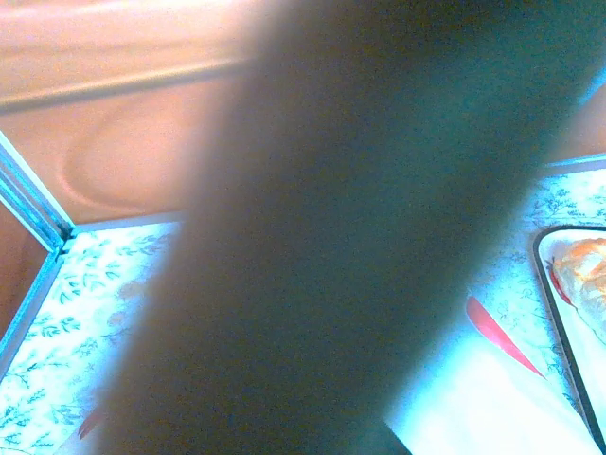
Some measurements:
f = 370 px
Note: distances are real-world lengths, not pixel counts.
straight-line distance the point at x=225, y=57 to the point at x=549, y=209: 43 centimeters
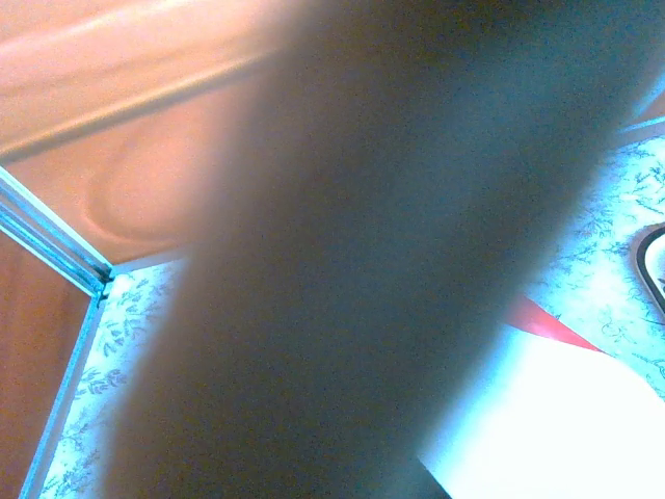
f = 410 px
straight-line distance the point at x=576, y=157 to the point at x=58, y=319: 65 centimeters
